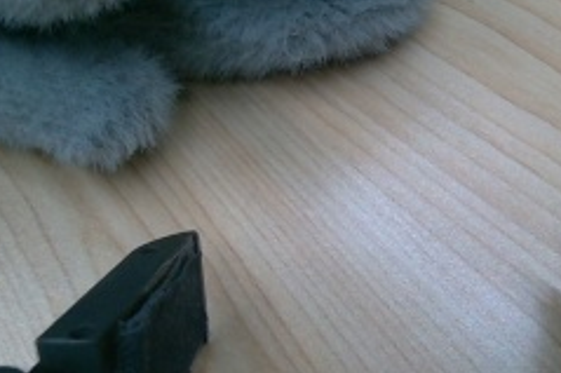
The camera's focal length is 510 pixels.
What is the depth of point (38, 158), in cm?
12.4
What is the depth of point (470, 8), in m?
0.15
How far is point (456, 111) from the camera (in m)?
0.13
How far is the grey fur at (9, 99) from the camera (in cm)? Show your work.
Real size ≈ 2.4 cm
Edge pixels: (4, 144), (17, 39)
Size in pixels = sqrt((17 - 4)^2 + (144 - 39)^2) = 106 px
Distance = focal length * real size / size in pixels = 510 * 2.4 / 106 = 11.5 cm
